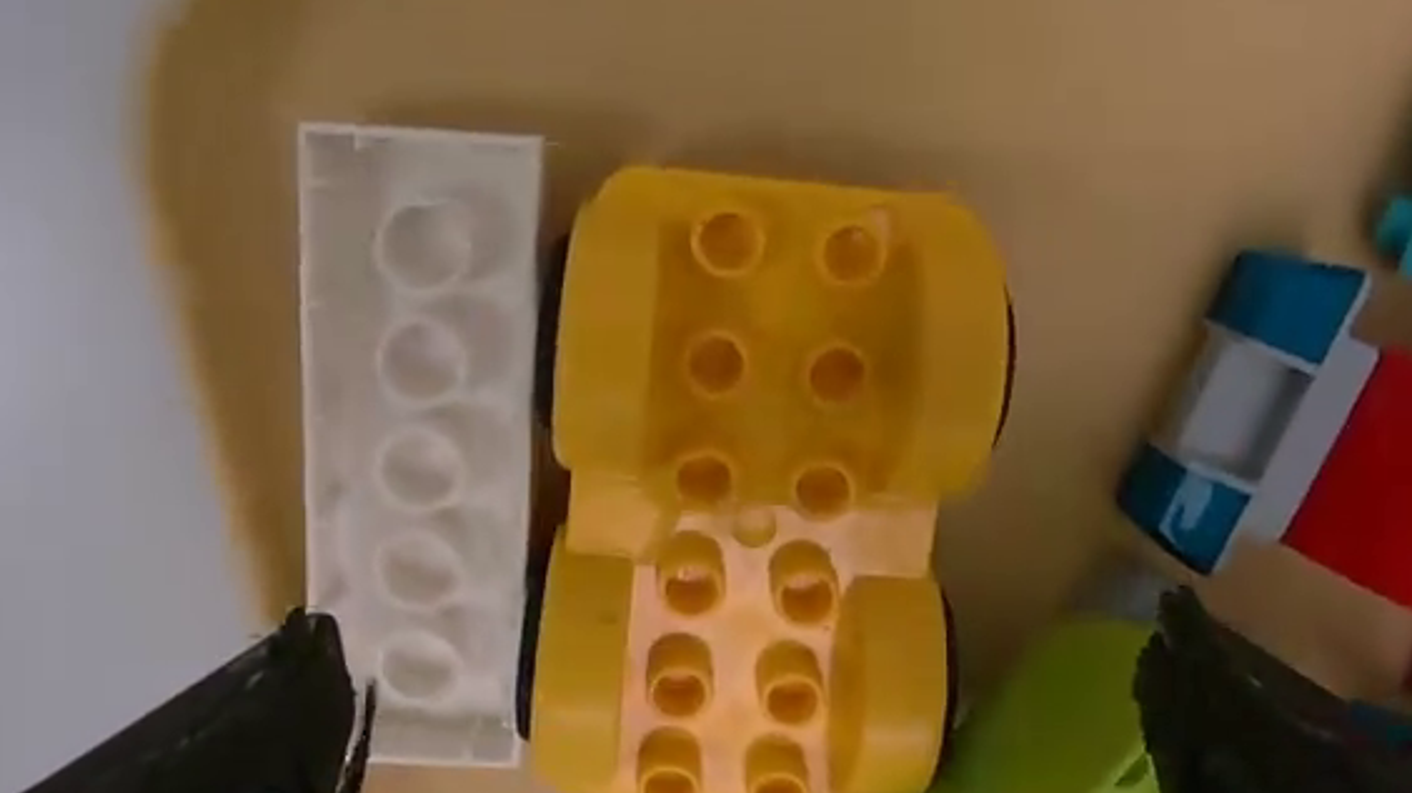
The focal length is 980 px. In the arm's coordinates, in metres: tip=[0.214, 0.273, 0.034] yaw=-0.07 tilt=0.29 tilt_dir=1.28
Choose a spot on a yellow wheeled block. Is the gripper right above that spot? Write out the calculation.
Yellow wheeled block: at (784, 318)
Where the gripper would land: (713, 520)
Error right in the image ≈ 0.010 m
Error up in the image ≈ 0.028 m
Image right, in the arm's axes = (cos(yaw), sin(yaw)) = (cos(-0.07), sin(-0.07)) = (0.998, -0.070)
Image up, in the arm's axes = (-sin(yaw), cos(yaw)) = (0.070, 0.998)
Move = error right · image right + error up · image up = 0.010 · (0.998, -0.070) + 0.028 · (0.070, 0.998) = (0.012, 0.027) m
New position = tip + move = (0.214, 0.273) + (0.012, 0.027) = (0.226, 0.300) m
Length of the move = √(0.012² + 0.027²) = 0.030 m
Lined up (within 0.02 m)? 0.030 ≥ 0.02, so no
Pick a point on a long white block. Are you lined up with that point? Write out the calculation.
Long white block: at (424, 431)
Where the gripper would land: (713, 520)
Error right in the image ≈ -0.040 m
Error up in the image ≈ 0.011 m
Image right, in the arm's axes = (cos(yaw), sin(yaw)) = (cos(-0.07), sin(-0.07)) = (0.998, -0.070)
Image up, in the arm's axes = (-sin(yaw), cos(yaw)) = (0.070, 0.998)
Move = error right · image right + error up · image up = -0.040 · (0.998, -0.070) + 0.011 · (0.070, 0.998) = (-0.039, 0.014) m
New position = tip + move = (0.214, 0.273) + (-0.039, 0.014) = (0.175, 0.287) m
Length of the move = √((-0.039)² + 0.014²) = 0.041 m
Lined up (within 0.02 m)? 0.041 ≥ 0.02, so no
